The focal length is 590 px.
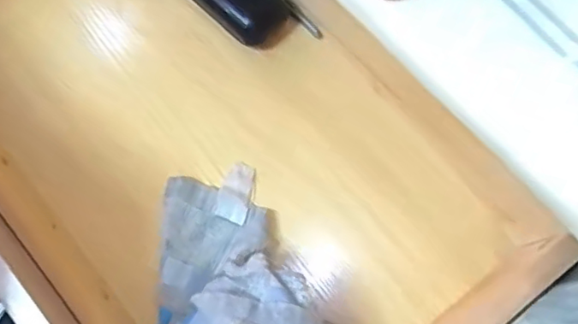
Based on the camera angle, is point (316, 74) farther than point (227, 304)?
Yes

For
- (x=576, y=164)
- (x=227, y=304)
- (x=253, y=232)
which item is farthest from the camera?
(x=253, y=232)

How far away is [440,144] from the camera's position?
1.485ft

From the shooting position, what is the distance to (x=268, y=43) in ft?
1.61

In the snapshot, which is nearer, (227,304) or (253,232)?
(227,304)

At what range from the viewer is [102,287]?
0.40m

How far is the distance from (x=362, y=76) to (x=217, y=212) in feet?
0.52

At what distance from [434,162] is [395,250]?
0.07m

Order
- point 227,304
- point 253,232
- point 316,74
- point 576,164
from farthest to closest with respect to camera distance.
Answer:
1. point 316,74
2. point 253,232
3. point 227,304
4. point 576,164

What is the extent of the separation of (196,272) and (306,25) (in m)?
0.22

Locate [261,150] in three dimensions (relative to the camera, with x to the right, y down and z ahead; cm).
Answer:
(-2.3, -0.9, 47.4)

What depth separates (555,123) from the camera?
1.011ft

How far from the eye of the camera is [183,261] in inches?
16.87

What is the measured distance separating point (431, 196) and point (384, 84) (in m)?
0.09

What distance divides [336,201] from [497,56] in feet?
0.60

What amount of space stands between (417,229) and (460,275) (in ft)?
0.15

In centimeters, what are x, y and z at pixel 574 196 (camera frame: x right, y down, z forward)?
(13.9, 1.8, 30.4)

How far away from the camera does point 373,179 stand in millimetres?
462

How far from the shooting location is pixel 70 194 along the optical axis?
449 mm

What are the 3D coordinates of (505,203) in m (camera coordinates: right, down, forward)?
(0.154, 0.030, 0.440)

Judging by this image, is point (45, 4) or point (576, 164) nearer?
point (576, 164)

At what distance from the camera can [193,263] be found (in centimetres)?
43.0

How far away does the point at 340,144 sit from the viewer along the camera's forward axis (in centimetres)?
46.8
